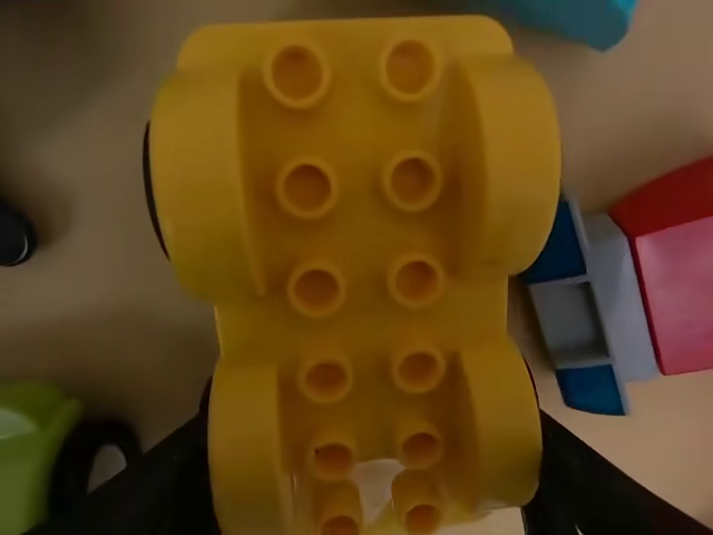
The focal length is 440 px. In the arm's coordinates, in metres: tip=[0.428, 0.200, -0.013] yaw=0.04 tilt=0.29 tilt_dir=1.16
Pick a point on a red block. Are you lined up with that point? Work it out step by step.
Red block: pixel (664, 217)
Where the gripper would land: (368, 429)
Gap right in the image: about 0.053 m
Gap up in the image: about 0.046 m
Image right, in the arm's axes = (cos(yaw), sin(yaw)) = (cos(0.04), sin(0.04)) = (0.999, 0.040)
Image up, in the arm's axes = (-sin(yaw), cos(yaw)) = (-0.040, 0.999)
Move = gap right * image right + gap up * image up = 0.053 * (0.999, 0.040) + 0.046 * (-0.040, 0.999) = (0.051, 0.048) m
Goal = tip + move = (0.428, 0.200) + (0.051, 0.048) = (0.479, 0.248) m
Distance to move = sqrt(0.051^2 + 0.048^2) = 0.070 m
Lined up (within 0.02 m)? 0.070 >= 0.02, so no
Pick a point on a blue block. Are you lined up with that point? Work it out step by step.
Blue block: pixel (591, 389)
Where the gripper would land: (368, 429)
Gap right in the image: about 0.048 m
Gap up in the image: about 0.008 m
Image right, in the arm's axes = (cos(yaw), sin(yaw)) = (cos(0.04), sin(0.04)) = (0.999, 0.040)
Image up, in the arm's axes = (-sin(yaw), cos(yaw)) = (-0.040, 0.999)
Move = gap right * image right + gap up * image up = 0.048 * (0.999, 0.040) + 0.008 * (-0.040, 0.999) = (0.048, 0.010) m
Goal = tip + move = (0.428, 0.200) + (0.048, 0.010) = (0.476, 0.210) m
Distance to move = sqrt(0.048^2 + 0.010^2) = 0.049 m
Lined up (within 0.02 m)? 0.049 >= 0.02, so no
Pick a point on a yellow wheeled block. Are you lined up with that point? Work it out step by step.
Yellow wheeled block: pixel (354, 173)
Where the gripper would land: (368, 429)
Gap right in the image: about -0.005 m
Gap up in the image: about 0.053 m
Image right, in the arm's axes = (cos(yaw), sin(yaw)) = (cos(0.04), sin(0.04)) = (0.999, 0.040)
Image up, in the arm's axes = (-sin(yaw), cos(yaw)) = (-0.040, 0.999)
Move = gap right * image right + gap up * image up = -0.005 * (0.999, 0.040) + 0.053 * (-0.040, 0.999) = (-0.007, 0.053) m
Goal = tip + move = (0.428, 0.200) + (-0.007, 0.053) = (0.421, 0.253) m
Distance to move = sqrt((-0.007)^2 + 0.053^2) = 0.053 m
Lined up (within 0.02 m)? 0.053 >= 0.02, so no
